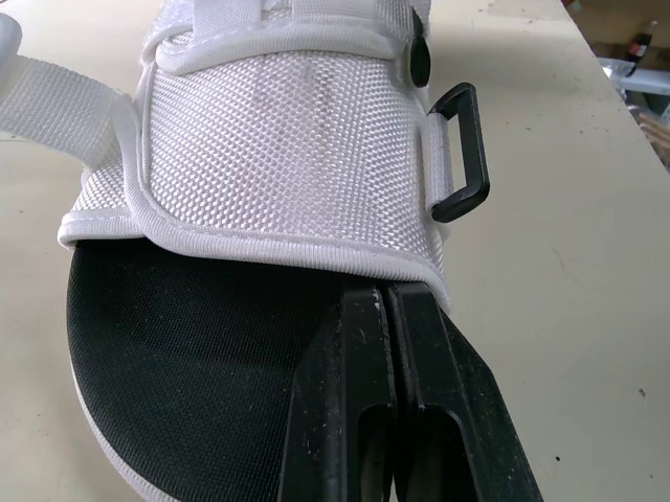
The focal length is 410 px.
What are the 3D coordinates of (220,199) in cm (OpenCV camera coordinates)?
(-2.5, -1.1, 8.7)

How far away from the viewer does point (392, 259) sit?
0.083 metres

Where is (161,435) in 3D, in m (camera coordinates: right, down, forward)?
(-0.036, 0.038, 0.083)

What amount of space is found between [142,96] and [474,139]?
88 mm

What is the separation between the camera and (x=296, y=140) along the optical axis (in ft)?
0.302

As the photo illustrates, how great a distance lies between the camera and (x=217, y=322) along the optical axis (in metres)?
0.096

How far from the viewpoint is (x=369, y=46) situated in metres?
0.102

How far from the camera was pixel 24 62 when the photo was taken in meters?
0.097

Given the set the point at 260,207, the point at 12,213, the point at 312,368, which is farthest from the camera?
the point at 12,213

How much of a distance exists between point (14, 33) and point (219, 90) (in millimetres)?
48

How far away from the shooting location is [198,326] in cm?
9.6

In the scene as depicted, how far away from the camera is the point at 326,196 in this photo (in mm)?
87

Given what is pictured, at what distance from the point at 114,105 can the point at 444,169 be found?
8.9 centimetres

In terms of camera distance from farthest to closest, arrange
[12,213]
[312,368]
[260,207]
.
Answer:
1. [12,213]
2. [260,207]
3. [312,368]

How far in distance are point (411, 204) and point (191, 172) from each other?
51 millimetres

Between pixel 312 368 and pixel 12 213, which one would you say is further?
pixel 12 213

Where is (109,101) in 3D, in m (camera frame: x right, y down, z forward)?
(-0.061, -0.039, 0.108)

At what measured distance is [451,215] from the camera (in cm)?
9.7

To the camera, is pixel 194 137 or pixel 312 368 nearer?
pixel 312 368

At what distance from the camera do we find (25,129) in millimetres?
97

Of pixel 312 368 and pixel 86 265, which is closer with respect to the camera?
pixel 312 368

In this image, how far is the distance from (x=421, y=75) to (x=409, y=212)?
0.044 meters

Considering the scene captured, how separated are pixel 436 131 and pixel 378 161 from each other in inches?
0.97
